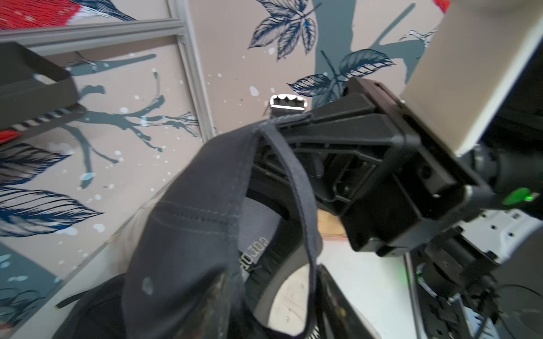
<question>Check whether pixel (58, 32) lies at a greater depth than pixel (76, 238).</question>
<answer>No.</answer>
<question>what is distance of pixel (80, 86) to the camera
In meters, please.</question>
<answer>Around 0.433 metres.</answer>
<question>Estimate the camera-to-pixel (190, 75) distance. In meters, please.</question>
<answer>Around 0.684 metres.</answer>
